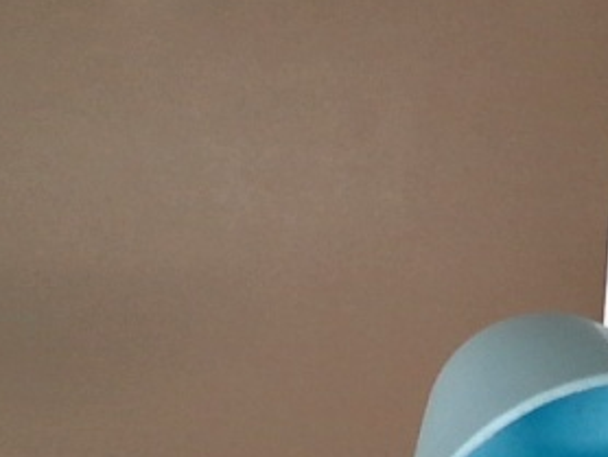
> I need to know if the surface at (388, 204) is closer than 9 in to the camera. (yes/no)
No
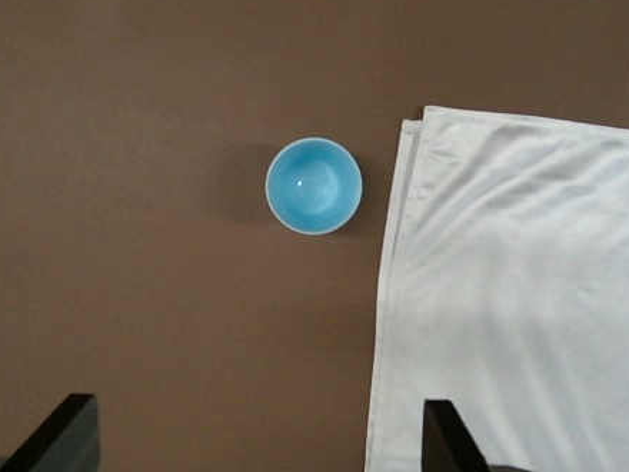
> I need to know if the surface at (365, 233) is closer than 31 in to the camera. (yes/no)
Yes
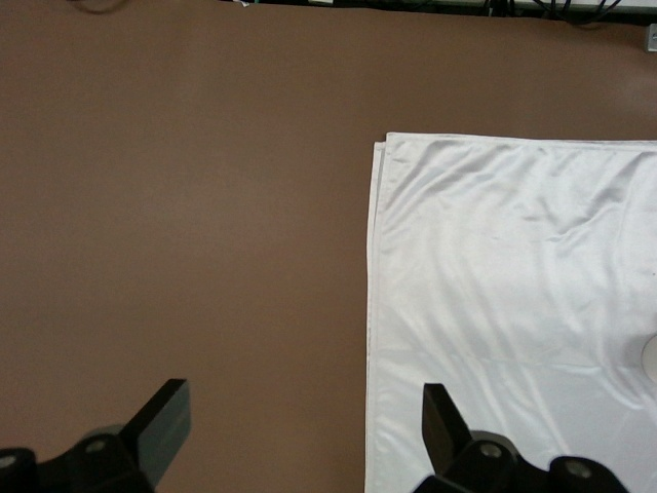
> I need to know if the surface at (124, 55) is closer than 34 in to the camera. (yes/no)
Yes
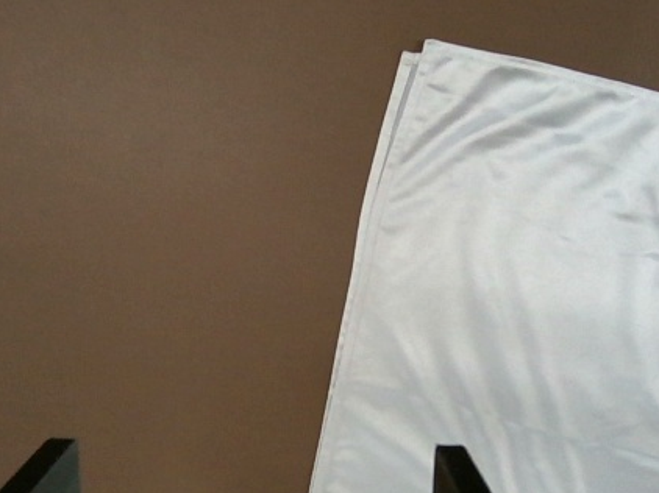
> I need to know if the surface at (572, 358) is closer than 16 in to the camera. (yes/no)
No
